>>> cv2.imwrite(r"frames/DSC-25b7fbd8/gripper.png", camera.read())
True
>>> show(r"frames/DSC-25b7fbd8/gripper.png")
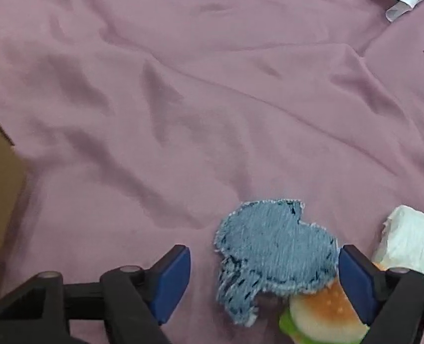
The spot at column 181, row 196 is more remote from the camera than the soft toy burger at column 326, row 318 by 5 centimetres.
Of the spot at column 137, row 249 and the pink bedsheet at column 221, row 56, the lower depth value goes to the spot at column 137, row 249.
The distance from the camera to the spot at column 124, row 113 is 21 centimetres.
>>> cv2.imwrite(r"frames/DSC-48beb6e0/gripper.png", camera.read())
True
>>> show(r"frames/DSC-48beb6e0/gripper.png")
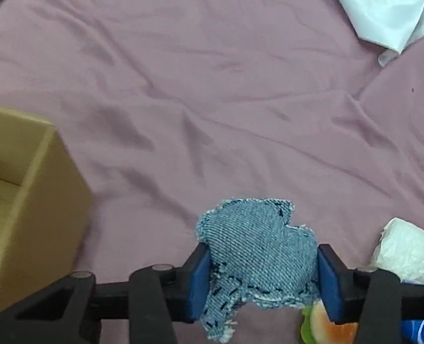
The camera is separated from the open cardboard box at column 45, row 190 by 17 centimetres.
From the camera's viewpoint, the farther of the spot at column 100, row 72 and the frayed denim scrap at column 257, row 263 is the spot at column 100, row 72.
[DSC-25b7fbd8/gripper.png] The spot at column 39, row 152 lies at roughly 20 centimetres from the camera.
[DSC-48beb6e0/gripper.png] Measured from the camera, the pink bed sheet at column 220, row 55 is 32 centimetres away.
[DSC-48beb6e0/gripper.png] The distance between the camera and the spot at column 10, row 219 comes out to 14 centimetres.
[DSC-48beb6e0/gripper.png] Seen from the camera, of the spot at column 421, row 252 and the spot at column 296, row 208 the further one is the spot at column 296, row 208.
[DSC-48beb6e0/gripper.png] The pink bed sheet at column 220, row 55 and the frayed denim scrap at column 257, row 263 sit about 23 centimetres from each other.
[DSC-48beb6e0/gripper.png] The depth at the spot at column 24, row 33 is 31 centimetres.
